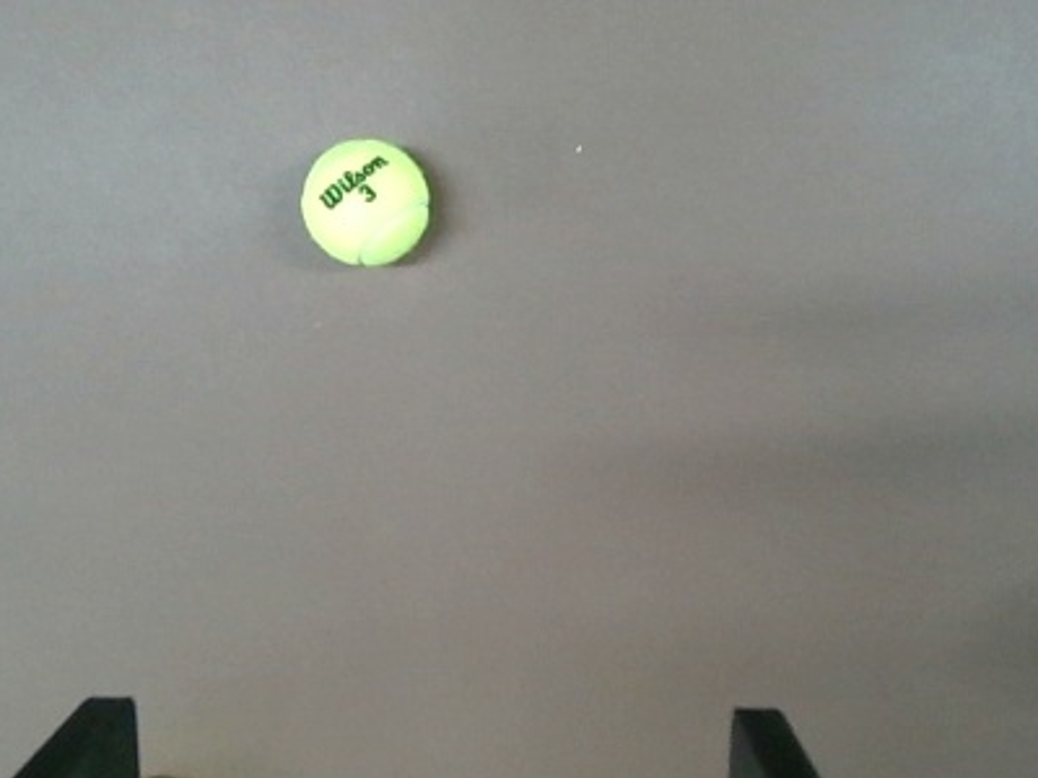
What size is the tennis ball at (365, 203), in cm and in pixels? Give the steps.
True size ≈ 6.8 cm
Edges: (302, 203), (429, 203)
Size in the image = 429 - 302 = 127 px
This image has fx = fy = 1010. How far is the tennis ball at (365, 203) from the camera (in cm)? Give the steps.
Distance from the camera = focal length × true size / size in the image = 1010 × 6.8 / 127 = 54.1 cm
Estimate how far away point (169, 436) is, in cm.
61.3
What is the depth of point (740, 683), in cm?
62.9
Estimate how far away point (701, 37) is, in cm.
56.6
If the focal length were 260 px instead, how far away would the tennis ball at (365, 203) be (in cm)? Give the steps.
Distance from the camera = focal length × true size / size in the image = 260 × 6.8 / 127 = 13.9 cm
